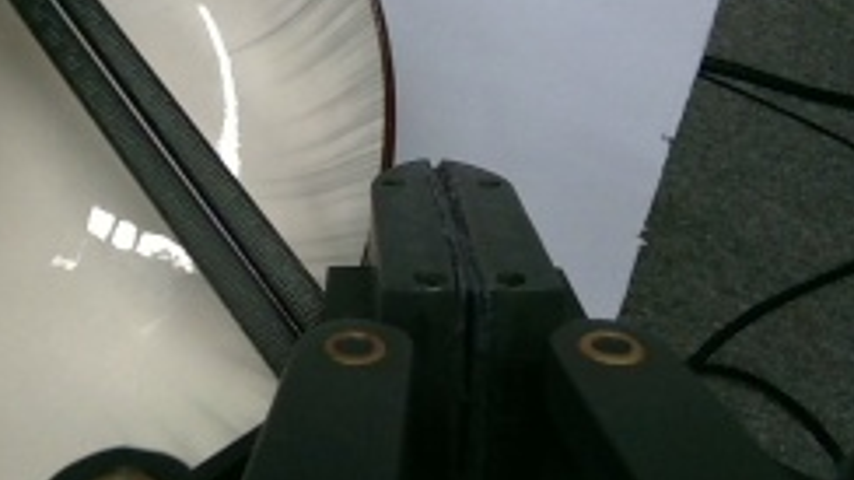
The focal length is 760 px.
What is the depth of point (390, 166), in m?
0.111
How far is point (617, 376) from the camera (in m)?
0.067
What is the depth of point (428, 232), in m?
0.091
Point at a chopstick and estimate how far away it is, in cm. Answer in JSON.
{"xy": [271, 292], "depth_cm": 9.8}
